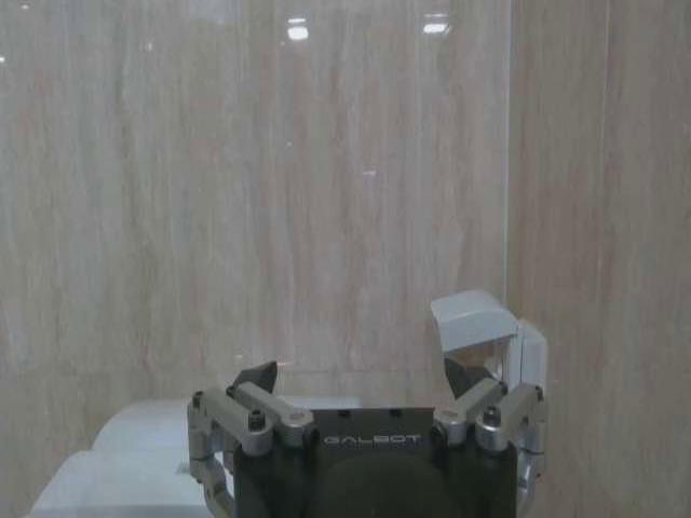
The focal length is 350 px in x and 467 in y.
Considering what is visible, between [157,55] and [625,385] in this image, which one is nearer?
[625,385]

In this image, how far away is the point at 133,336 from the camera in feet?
2.245

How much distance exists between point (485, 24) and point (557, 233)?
0.312m

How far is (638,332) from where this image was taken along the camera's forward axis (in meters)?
0.336

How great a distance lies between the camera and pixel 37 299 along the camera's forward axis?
688 millimetres

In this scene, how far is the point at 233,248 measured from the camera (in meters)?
0.658

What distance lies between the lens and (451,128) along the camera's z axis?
2.040ft

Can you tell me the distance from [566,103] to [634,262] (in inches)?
7.41

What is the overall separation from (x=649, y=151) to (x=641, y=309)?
0.362 ft

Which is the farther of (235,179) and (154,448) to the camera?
(235,179)

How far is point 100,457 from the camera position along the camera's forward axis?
1.540 feet

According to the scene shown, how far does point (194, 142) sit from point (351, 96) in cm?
29.2

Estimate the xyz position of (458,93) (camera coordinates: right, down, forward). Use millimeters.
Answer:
(189, -224, 615)

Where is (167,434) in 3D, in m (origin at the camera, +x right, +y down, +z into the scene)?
(-0.271, 0.190, 0.520)

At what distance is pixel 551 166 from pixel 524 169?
7.7 cm

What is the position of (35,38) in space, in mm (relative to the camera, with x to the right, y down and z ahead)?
(-582, -313, 648)

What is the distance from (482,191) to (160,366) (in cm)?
66.0

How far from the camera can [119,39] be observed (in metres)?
0.635

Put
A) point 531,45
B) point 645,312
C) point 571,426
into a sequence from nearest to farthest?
point 645,312
point 571,426
point 531,45

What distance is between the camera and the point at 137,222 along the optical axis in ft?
2.170

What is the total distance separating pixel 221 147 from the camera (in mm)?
640

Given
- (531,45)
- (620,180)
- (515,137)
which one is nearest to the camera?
(620,180)

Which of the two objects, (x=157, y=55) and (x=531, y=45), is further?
(x=157, y=55)
